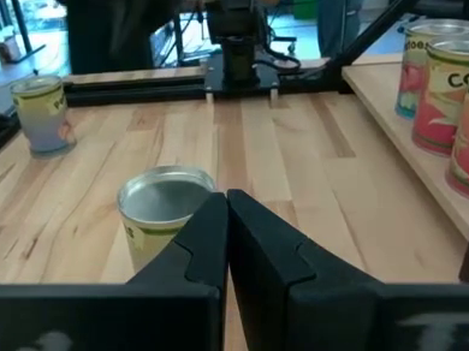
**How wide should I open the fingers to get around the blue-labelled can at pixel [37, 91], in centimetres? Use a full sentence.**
The width across the blue-labelled can at pixel [37, 91] works out to 6.2 cm.

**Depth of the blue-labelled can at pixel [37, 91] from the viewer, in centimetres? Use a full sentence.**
The camera sees the blue-labelled can at pixel [37, 91] at a depth of 49.8 cm.

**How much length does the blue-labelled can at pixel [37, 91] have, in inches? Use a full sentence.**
Lengthwise, the blue-labelled can at pixel [37, 91] comes in at around 4.1 in.

